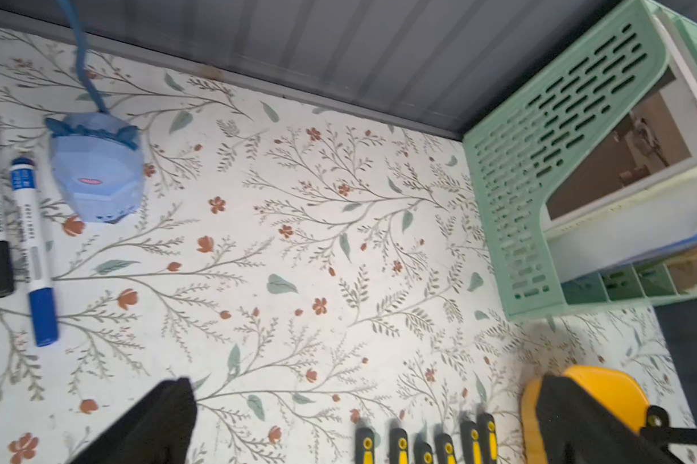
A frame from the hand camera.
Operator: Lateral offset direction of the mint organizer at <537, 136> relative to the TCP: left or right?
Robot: Right
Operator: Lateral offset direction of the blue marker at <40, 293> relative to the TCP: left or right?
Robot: Left
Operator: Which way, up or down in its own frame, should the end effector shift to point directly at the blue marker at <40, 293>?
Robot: Down
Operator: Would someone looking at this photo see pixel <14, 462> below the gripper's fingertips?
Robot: Yes
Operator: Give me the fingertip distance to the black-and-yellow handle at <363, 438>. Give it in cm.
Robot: 30.1cm
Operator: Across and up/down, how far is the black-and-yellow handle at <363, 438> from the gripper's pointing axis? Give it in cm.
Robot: 0.3cm right, 26.2cm down
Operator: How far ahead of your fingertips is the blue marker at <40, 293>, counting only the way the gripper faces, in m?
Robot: 0.154m
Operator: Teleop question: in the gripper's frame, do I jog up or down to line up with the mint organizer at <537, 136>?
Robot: Down
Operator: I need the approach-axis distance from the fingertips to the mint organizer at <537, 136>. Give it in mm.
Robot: 375mm
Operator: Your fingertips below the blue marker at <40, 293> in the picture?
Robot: Yes
